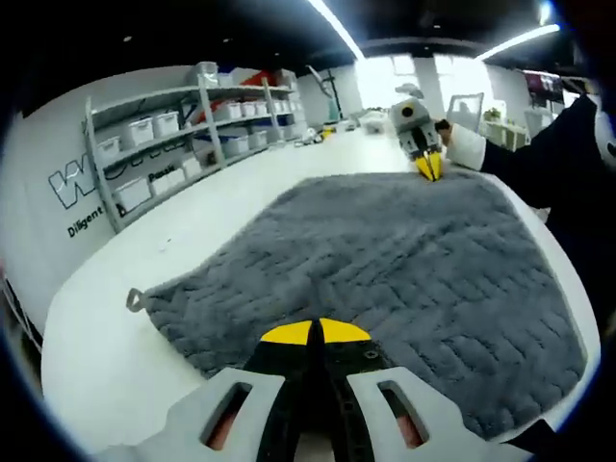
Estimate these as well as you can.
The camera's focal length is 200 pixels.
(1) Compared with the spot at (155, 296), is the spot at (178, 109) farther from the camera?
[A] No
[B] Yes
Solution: [B]
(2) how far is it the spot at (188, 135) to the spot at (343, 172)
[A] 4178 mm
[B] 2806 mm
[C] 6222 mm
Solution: [B]
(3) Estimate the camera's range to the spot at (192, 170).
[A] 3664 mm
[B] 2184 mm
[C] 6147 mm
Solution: [B]
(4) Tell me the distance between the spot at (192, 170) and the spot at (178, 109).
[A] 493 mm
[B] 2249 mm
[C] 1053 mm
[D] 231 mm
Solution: [C]
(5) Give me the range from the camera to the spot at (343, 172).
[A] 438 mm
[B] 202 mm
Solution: [A]
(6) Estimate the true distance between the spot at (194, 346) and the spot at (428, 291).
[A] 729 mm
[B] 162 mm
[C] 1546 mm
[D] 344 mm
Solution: [B]
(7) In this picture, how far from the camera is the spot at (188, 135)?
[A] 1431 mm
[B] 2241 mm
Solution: [B]
